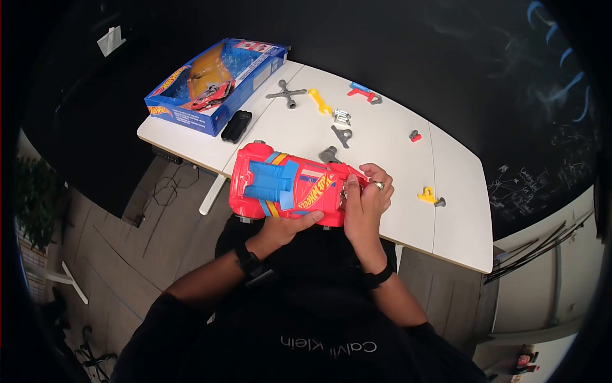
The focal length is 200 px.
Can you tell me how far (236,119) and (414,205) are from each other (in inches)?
22.33

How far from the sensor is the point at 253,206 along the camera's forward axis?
266 millimetres

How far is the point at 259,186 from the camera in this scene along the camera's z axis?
0.284 metres

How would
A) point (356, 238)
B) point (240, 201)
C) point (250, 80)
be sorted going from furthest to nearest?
point (250, 80)
point (356, 238)
point (240, 201)

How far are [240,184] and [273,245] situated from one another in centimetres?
12.4

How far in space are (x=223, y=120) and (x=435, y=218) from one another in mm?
678

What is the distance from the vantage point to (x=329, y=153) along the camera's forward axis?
48.1 centimetres

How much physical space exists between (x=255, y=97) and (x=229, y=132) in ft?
0.578

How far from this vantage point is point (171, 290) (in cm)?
25.6

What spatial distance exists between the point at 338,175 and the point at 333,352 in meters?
0.265

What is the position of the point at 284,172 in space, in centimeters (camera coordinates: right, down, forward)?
(-3.9, -3.2, 28.7)

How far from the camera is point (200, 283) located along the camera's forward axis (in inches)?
10.74

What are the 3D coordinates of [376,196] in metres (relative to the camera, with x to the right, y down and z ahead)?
(0.106, 0.003, 0.308)

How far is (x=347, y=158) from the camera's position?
0.524 m

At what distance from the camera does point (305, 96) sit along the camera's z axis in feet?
1.985

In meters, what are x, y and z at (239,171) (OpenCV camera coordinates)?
(-0.100, -0.032, 0.260)

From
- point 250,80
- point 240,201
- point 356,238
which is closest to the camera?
point 240,201

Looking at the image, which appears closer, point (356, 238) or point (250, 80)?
point (356, 238)

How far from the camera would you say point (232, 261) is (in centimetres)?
31.1

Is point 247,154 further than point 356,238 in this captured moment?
No

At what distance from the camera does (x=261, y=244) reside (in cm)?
32.8

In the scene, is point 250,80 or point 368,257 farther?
point 250,80

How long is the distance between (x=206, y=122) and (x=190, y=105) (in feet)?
0.243
